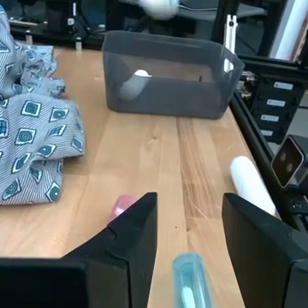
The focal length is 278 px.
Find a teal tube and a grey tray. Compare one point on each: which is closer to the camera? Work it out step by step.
Teal tube: at (186, 278), depth ≈ 17.7 cm
Grey tray: at (169, 94), depth ≈ 35.0 cm
Compare the depths: 17.7 < 35.0
Answer: teal tube
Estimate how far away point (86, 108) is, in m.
0.37
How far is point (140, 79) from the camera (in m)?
0.33
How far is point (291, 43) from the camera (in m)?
1.99
